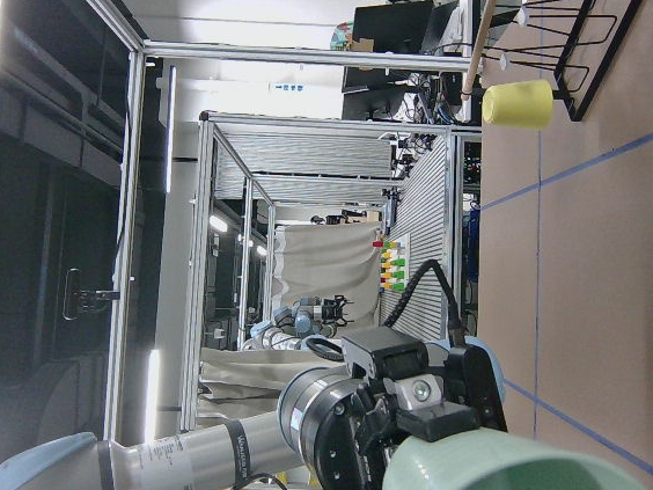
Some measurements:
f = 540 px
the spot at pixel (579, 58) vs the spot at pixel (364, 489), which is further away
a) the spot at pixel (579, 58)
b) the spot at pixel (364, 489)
a
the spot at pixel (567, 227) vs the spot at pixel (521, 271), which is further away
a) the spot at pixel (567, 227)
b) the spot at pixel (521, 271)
b
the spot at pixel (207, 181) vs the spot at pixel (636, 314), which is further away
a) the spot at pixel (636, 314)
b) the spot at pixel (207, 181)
b
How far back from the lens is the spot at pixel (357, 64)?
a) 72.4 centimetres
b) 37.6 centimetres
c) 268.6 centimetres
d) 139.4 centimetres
d
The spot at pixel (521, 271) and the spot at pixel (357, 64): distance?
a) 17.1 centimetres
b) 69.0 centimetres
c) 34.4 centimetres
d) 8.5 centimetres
b
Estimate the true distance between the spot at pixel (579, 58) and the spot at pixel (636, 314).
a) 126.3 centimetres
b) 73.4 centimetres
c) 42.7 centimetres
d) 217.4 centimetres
c
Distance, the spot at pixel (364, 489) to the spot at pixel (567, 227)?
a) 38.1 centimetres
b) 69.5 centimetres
b
